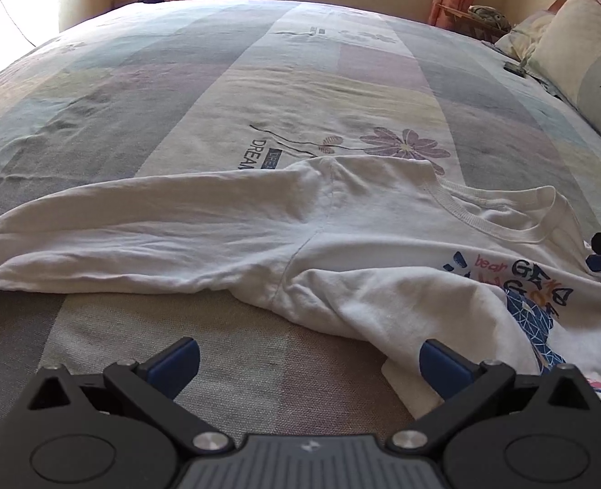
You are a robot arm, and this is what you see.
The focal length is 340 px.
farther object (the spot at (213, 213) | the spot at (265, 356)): spot at (213, 213)
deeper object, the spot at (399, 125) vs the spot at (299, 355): spot at (399, 125)
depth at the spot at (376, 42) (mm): 714
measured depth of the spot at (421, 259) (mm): 246
